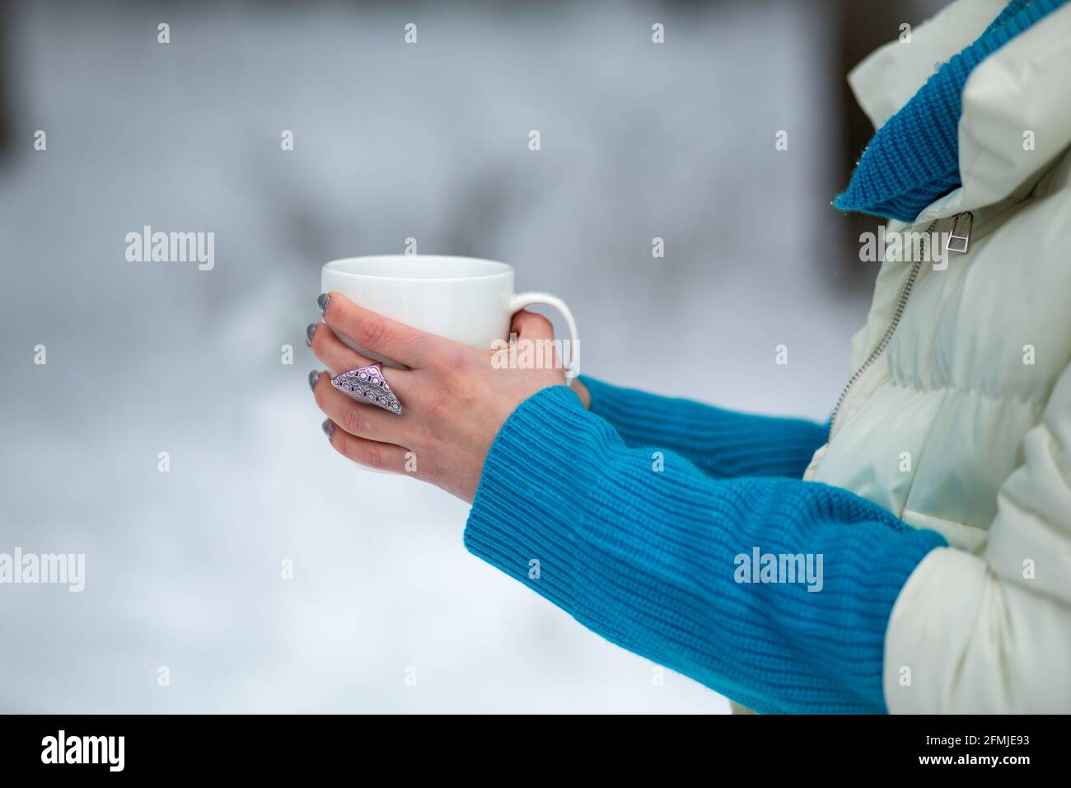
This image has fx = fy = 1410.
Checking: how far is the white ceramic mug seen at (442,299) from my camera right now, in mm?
665 millimetres
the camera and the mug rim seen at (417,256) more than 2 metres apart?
no
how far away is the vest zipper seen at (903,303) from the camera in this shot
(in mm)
668 millimetres
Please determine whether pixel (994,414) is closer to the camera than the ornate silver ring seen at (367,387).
yes
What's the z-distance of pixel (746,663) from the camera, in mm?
579 millimetres
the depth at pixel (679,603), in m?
0.587 metres
